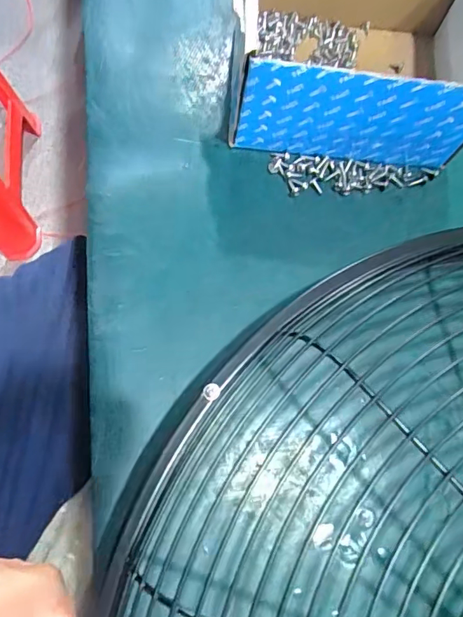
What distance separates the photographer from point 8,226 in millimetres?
918

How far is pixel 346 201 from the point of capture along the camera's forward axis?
286 mm

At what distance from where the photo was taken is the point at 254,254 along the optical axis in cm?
27.7

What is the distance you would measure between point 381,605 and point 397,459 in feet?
0.209

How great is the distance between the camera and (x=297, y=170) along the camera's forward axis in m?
0.286

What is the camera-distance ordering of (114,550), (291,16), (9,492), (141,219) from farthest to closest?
1. (9,492)
2. (291,16)
3. (141,219)
4. (114,550)

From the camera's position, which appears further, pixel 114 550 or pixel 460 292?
pixel 460 292

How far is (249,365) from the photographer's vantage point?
0.848ft

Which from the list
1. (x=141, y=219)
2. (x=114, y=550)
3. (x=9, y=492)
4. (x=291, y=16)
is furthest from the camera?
(x=9, y=492)

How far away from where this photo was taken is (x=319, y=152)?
287 millimetres

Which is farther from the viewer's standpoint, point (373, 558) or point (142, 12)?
point (142, 12)

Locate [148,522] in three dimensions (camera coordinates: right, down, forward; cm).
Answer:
(-3.9, 10.0, 23.7)

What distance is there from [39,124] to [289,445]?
3.508 feet

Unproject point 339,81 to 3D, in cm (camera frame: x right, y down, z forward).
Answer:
(5.1, -10.7, 22.9)

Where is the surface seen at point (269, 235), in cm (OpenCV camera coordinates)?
(2.1, -4.2, 28.0)

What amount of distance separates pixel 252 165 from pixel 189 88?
0.224ft

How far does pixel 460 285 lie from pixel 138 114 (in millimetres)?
213

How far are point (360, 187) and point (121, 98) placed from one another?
0.156 meters

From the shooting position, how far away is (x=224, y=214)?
0.921 ft

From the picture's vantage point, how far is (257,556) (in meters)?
0.238

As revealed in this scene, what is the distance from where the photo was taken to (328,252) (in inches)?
10.97

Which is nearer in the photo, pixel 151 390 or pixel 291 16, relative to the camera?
pixel 151 390

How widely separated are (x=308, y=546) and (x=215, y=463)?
2.22 inches
